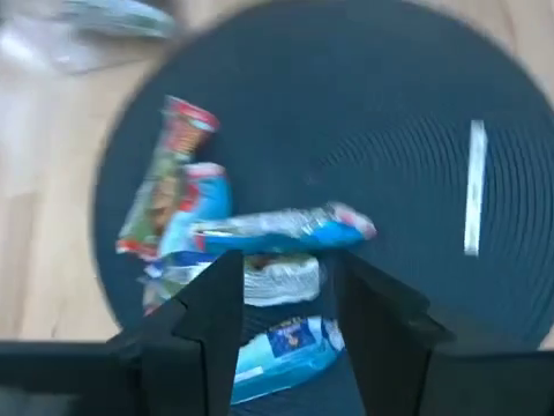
Which object has the greater depth, the point at (31, 78) or the point at (334, 228)?
Answer:
The point at (31, 78)
Which one is closer up, the point at (51, 103) or the point at (167, 283)?
Answer:
The point at (167, 283)
How far from the point at (549, 158) is the point at (31, 78)? No need to be exact.
Answer:
48 centimeters
Checking: how far is the point at (157, 398) from my camera right now? No need to be exact.
Answer:
4 centimeters
Range to the point at (549, 158)? No need to be exact.
Answer:
29 centimeters
What's the z-distance of the point at (37, 306) from the camera? No need to be exact.
Answer:
30 centimeters
How far is the point at (157, 398) from the point at (51, 103)? No need to be exact.
Answer:
41 centimeters
Report the point-to-point distance between the point at (334, 228) and the point at (37, 306). No need to be exact.
Answer:
25 centimeters
